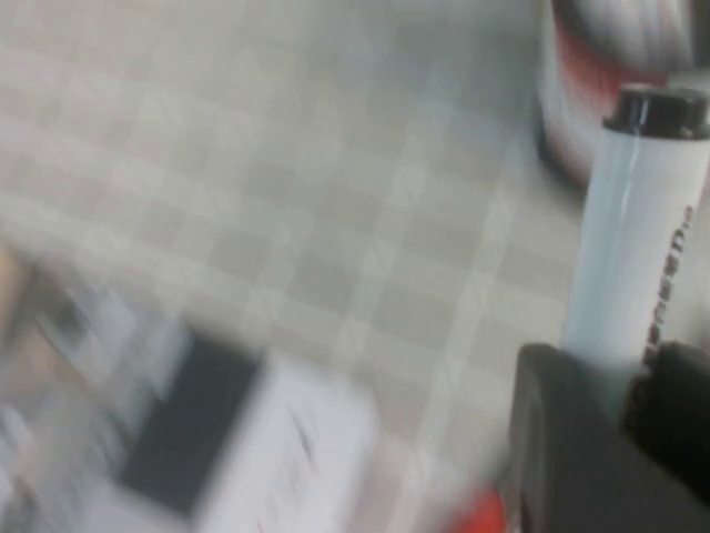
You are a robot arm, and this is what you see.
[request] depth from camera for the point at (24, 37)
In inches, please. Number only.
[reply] 17.4
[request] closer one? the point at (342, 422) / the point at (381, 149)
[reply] point at (342, 422)
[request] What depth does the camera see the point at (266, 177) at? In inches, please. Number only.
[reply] 14.5
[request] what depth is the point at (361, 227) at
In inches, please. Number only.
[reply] 13.6
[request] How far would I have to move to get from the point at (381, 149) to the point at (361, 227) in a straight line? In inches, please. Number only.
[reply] 1.8
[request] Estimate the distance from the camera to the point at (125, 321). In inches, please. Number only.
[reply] 13.6
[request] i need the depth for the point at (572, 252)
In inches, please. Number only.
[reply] 12.6
